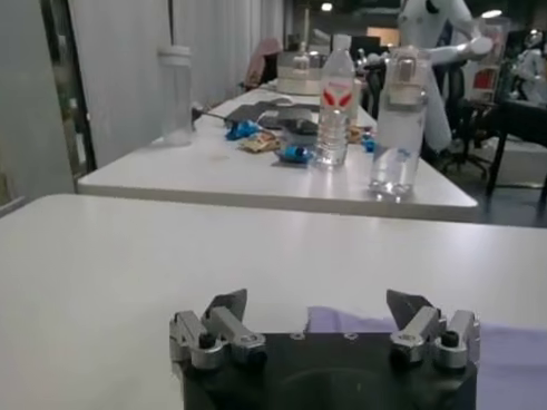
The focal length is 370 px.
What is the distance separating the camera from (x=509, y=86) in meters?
4.99

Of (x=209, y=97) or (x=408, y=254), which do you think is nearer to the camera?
(x=408, y=254)

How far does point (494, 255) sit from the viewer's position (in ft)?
1.22

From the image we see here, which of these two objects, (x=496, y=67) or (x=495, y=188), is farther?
(x=496, y=67)

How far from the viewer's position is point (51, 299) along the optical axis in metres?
0.29

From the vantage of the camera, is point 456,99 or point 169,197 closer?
point 169,197

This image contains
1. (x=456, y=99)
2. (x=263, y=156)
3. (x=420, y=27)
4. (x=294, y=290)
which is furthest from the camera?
(x=456, y=99)

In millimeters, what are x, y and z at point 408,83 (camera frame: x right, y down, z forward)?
(183, -165, 489)

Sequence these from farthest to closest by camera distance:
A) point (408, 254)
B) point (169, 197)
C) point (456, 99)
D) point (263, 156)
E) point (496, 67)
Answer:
point (496, 67), point (456, 99), point (263, 156), point (169, 197), point (408, 254)

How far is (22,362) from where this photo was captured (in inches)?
9.26

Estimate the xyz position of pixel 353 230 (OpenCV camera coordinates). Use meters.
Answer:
(0.094, 0.029, 0.425)

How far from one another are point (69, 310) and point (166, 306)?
7.0 centimetres

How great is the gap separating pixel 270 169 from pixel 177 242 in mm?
288

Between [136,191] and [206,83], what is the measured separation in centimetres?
332.2

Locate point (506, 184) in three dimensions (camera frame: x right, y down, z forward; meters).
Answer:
(2.019, -0.179, 3.059)

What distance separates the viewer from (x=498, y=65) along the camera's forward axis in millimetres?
4645

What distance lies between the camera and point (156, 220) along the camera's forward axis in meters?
0.43

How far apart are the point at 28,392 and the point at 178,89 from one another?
63.6 cm

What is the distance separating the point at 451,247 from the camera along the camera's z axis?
389mm

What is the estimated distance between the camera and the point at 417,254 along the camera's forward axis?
372 millimetres

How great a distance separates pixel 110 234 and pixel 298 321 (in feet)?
0.76

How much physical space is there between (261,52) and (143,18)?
8.079ft

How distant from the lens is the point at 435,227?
434 millimetres
